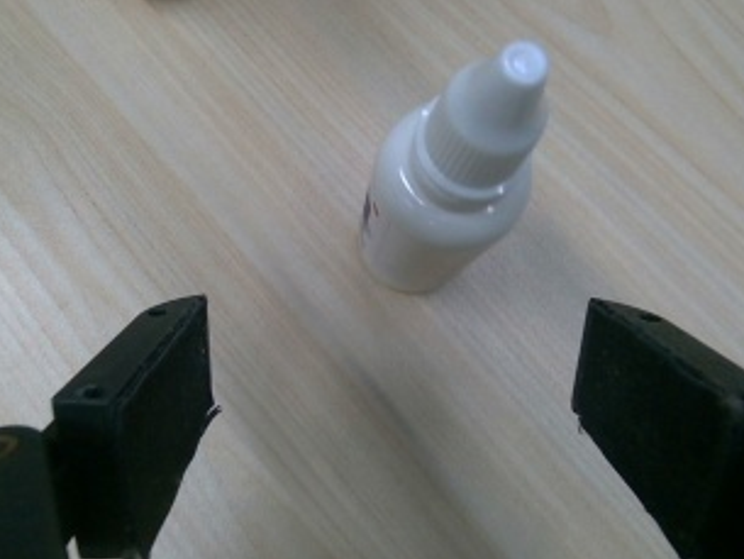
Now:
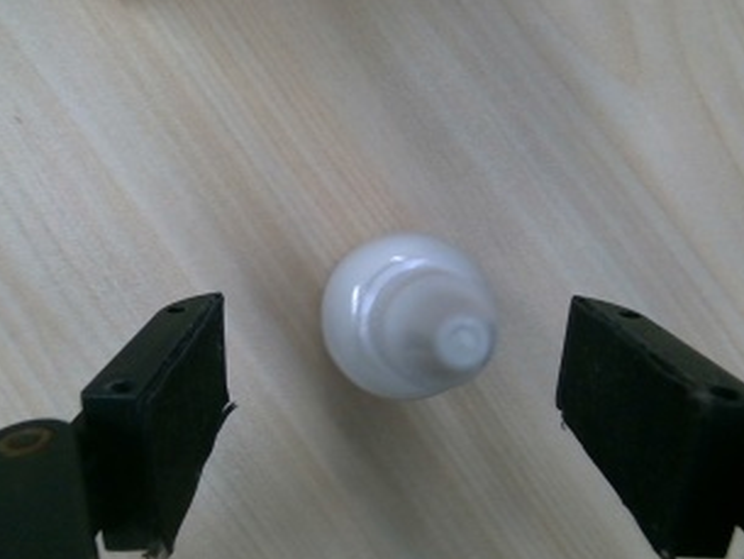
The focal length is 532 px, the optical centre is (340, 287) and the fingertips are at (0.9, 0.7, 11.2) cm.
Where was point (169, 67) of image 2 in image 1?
[201, 57]
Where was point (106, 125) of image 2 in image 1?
[147, 110]
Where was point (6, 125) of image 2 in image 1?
[55, 118]
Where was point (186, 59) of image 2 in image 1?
[216, 50]
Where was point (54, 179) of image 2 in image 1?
[101, 160]
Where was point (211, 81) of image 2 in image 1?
[239, 66]
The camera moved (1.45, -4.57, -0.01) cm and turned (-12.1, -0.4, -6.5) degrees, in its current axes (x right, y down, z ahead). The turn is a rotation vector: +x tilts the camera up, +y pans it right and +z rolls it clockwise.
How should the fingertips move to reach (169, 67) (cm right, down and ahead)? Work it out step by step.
In image 1: (201, 57)
Lens distortion: small
Without the rotation = (201, 57) rotated by (12.1, 0.4, 6.5) degrees = (224, -108)
Parallax in y = -108 - 67 = -175 px
Pixels from centre = -108 - 287 = -395 px
Depth = (focal length · move down - pixels from centre · move ahead) / parallax = (532 · (-4.57) - (-395) · (-0.01)) / (-175) = (-2431.24 - 3.95) / (-175) = -2435.19 / (-175) = 13.9 cm
Right of the camera = (x - centre x) · depth / focal length = (169 - 340) · 13.9 / 532 = -4.5 cm
Down from the camera = (y - centre y) · depth / focal length = (67 - 287) · 13.9 / 532 = -5.7 cm
From the fingertips = (right, down, depth) - fingertips = (-4.5, -5.7, 13.9) - (0.9, 0.7, 11.2) = (-5.4, -6.4, 2.7) cm
Between the fingers? no
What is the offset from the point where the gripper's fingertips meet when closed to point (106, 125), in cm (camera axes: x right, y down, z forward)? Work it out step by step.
In image 1: (147, 110)
Lens distortion: small
Without the rotation = (147, 110) rotated by (12.1, 0.4, 6.5) degrees = (161, -49)
Parallax in y = -49 - 125 = -174 px
Pixels from centre = -49 - 287 = -336 px
Depth = (focal length · move down - pixels from centre · move ahead) / parallax = (532 · (-4.57) - (-336) · (-0.01)) / (-174) = (-2431.24 - 3.36) / (-174) = -2434.6 / (-174) = 14.0 cm
Right of the camera = (x - centre x) · depth / focal length = (106 - 340) · 14.0 / 532 = -6.2 cm
Down from the camera = (y - centre y) · depth / focal length = (125 - 287) · 14.0 / 532 = -4.3 cm
From the fingertips = (right, down, depth) - fingertips = (-6.2, -4.3, 14.0) - (0.9, 0.7, 11.2) = (-7.1, -5.0, 2.8) cm
Between the fingers? no
